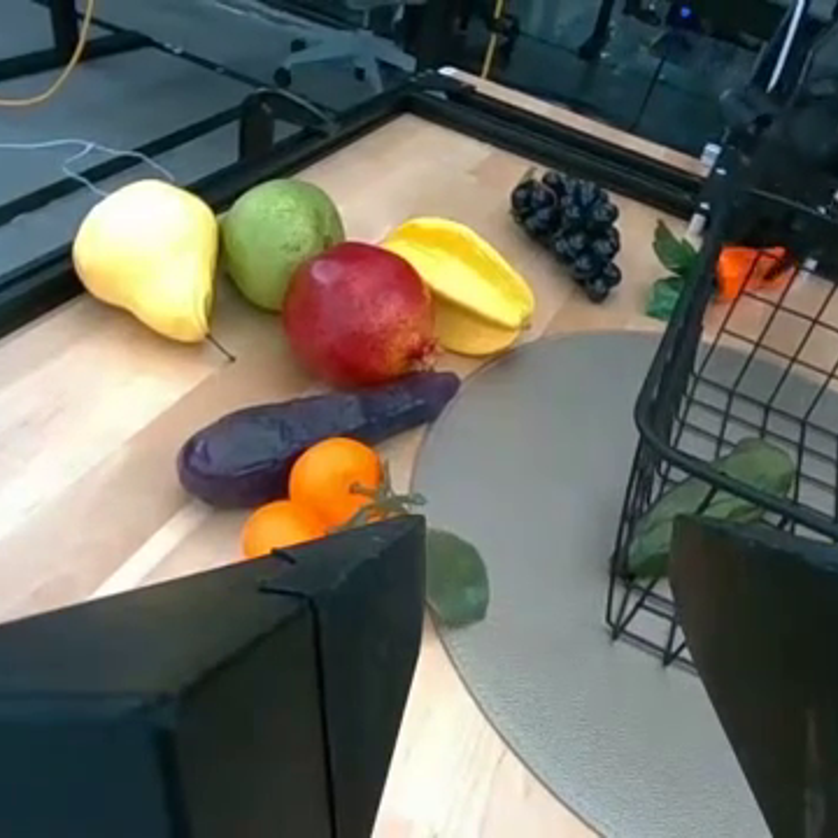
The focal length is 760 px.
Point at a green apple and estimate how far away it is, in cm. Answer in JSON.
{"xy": [282, 222], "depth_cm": 45.6}
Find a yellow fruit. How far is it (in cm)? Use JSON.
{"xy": [480, 289], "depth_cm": 48.8}
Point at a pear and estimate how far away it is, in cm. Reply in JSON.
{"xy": [147, 231], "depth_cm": 42.6}
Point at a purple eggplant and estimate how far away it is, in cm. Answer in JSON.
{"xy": [236, 457], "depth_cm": 35.9}
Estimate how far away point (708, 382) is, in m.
0.557
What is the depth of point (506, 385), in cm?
50.5
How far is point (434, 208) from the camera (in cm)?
69.1
